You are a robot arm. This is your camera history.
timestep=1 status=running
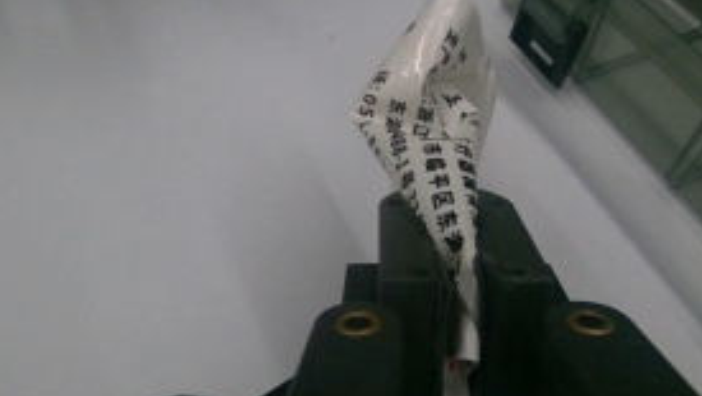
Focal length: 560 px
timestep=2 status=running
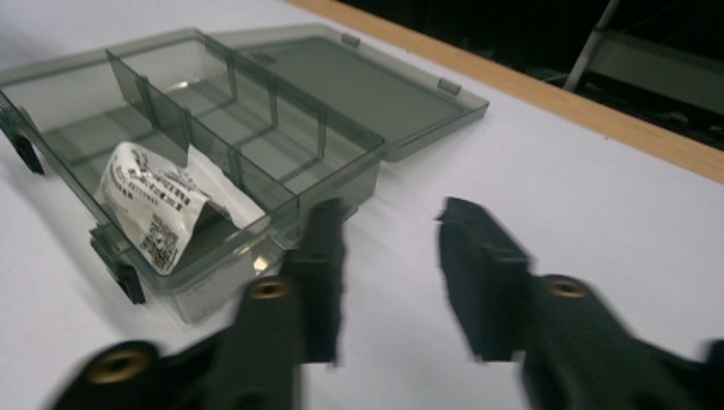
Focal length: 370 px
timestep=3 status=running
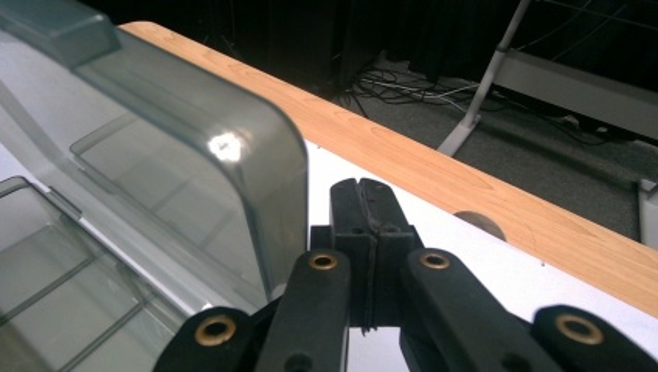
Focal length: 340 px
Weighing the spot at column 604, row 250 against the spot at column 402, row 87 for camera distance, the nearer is the spot at column 604, row 250.
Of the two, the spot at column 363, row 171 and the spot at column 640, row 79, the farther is the spot at column 640, row 79.
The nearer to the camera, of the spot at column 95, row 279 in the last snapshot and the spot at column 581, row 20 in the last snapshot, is the spot at column 95, row 279 in the last snapshot.
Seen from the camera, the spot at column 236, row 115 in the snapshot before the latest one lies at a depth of 278 mm.
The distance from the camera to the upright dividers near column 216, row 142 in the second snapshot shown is 199 mm.
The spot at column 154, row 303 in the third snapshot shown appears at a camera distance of 189 mm.
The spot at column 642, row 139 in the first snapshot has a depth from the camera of 158 mm.
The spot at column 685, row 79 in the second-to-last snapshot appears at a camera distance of 1255 mm.
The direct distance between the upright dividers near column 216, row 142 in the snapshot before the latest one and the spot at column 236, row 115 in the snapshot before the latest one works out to 87 mm.
